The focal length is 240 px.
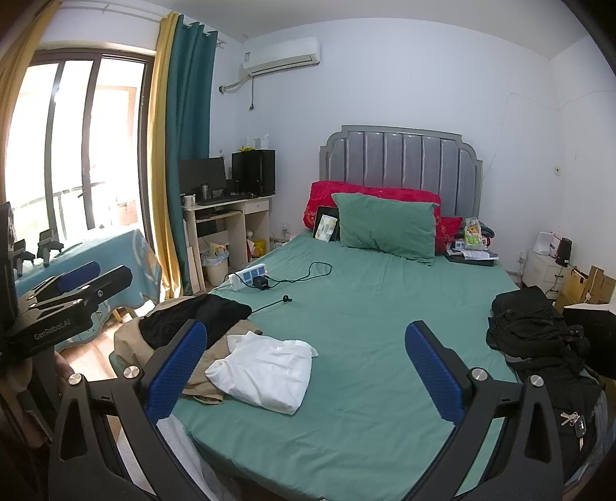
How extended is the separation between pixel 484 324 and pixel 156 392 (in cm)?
95.8

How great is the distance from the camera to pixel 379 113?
1.714 m

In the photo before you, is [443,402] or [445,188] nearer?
[443,402]

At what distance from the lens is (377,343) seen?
2.156ft

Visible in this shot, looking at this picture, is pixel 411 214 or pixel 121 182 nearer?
pixel 411 214

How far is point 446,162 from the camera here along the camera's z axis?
1.592 m

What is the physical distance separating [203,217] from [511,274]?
281.2cm

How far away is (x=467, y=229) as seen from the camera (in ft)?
4.338

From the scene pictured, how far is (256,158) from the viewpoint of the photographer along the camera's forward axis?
1945 millimetres

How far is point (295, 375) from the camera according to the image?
496 millimetres

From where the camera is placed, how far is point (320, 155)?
6.557 feet

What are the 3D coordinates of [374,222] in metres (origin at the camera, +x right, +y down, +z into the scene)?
(0.406, -0.194, 1.396)

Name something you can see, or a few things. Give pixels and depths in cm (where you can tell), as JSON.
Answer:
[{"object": "folded white garment", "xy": [266, 374], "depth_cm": 48.7}, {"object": "green bed sheet", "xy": [366, 308], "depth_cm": 84.2}, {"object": "black bag", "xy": [535, 328]}, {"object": "black garment", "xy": [193, 316]}, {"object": "tan garment", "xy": [218, 349], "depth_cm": 53.9}]

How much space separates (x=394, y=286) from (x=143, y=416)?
1.048 metres

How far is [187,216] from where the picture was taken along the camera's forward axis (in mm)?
1598

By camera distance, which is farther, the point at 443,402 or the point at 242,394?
the point at 242,394

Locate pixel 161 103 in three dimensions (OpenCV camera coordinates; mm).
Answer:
(-1052, -1087, 1199)

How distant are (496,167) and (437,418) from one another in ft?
6.738
